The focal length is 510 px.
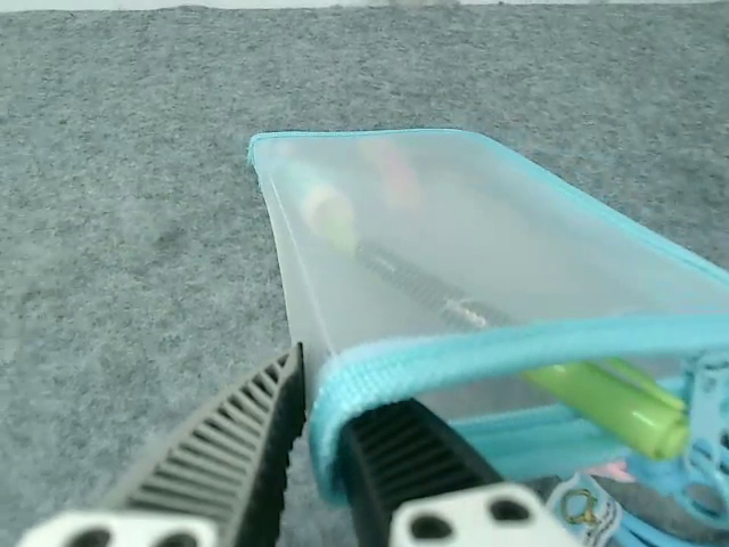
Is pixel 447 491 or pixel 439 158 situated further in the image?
pixel 439 158

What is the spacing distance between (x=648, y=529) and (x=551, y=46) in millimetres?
311

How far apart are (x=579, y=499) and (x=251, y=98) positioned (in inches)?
10.84

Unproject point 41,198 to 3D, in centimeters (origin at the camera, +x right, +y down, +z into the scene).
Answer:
(-16.7, -4.0, 26.8)

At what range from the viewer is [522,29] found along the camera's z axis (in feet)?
1.222

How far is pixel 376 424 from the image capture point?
0.331 feet

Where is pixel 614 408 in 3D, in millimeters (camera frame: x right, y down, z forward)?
(60, 32, 123)

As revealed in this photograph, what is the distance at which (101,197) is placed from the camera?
10.59 inches

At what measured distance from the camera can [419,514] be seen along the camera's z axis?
2.92 inches

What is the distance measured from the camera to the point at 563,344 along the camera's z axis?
0.356ft

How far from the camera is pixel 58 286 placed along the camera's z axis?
23.7 cm

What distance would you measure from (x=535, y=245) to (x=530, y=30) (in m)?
0.218

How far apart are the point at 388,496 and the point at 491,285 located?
140mm

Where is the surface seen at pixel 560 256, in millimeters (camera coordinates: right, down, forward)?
(88, -8, 228)

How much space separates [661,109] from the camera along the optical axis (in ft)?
1.051

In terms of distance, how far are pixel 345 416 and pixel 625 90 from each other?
324mm

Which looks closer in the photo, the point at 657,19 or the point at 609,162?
the point at 609,162

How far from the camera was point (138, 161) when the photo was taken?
0.285 m

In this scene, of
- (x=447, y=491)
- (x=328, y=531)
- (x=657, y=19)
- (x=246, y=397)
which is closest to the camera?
(x=447, y=491)

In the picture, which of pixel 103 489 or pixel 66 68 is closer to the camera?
pixel 103 489

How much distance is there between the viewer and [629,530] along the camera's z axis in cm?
16.9

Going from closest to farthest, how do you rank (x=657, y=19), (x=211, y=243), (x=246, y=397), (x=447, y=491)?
1. (x=447, y=491)
2. (x=246, y=397)
3. (x=211, y=243)
4. (x=657, y=19)

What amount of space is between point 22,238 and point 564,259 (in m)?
0.257
